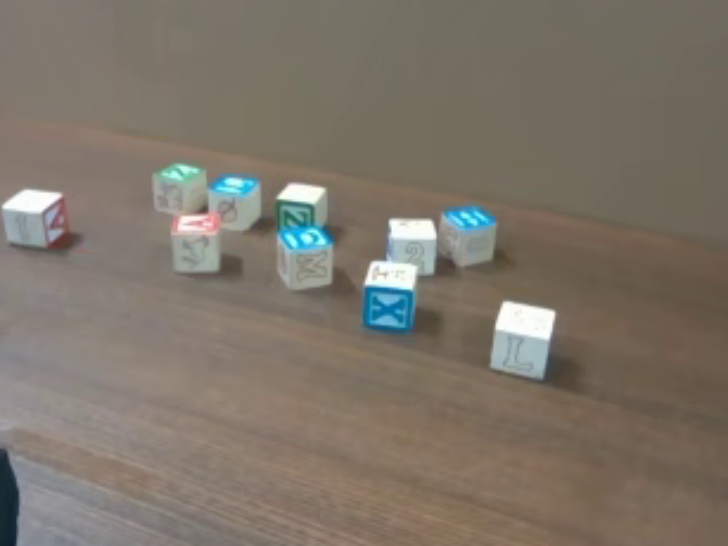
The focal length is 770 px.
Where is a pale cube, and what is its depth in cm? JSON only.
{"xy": [198, 229], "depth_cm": 50.7}
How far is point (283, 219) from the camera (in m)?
0.563
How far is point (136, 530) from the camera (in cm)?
31.9
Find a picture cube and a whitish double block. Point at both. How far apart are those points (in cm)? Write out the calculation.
Picture cube: pixel (525, 324), depth ~ 42.7 cm
Whitish double block: pixel (304, 264), depth ~ 49.6 cm
Offset in the image plane ~ 13.3 cm
Depth offset = 49.6 - 42.7 = 6.9 cm
Distance = sqrt(offset in the image plane**2 + depth offset**2) = sqrt(13.3**2 + 6.9**2) = 15.0 cm
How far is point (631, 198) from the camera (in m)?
0.608
